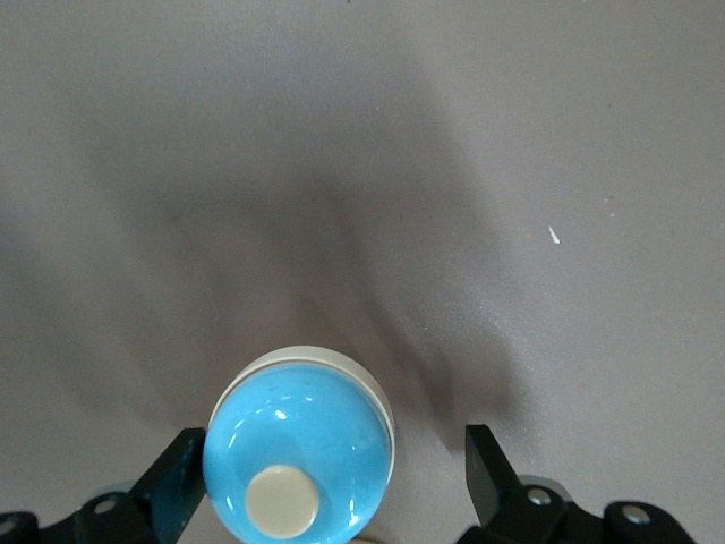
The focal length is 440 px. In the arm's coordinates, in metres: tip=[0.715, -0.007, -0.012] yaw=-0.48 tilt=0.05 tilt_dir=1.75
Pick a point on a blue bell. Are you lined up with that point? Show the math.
Blue bell: at (300, 453)
Going straight down, the gripper lands at: (336, 433)
Error right in the picture ~ -0.005 m
Error up in the picture ~ 0.014 m (measured in the arm's xy plane; from this camera angle, the point appears below the landing spot)
Picture right, in the arm's axes = (cos(yaw), sin(yaw)) = (cos(-0.48), sin(-0.48)) = (0.887, -0.462)
Picture up, in the arm's axes = (-sin(yaw), cos(yaw)) = (0.462, 0.887)
Move = error right * picture right + error up * picture up = -0.005 * (0.887, -0.462) + 0.014 * (0.462, 0.887) = (0.002, 0.015) m
New position = tip + move = (0.715, -0.007) + (0.002, 0.015) = (0.717, 0.008) m
Length of the move = sqrt(0.002**2 + 0.015**2) = 0.015 m
Lined up (within 0.02 m)? 0.015 < 0.02, so yes
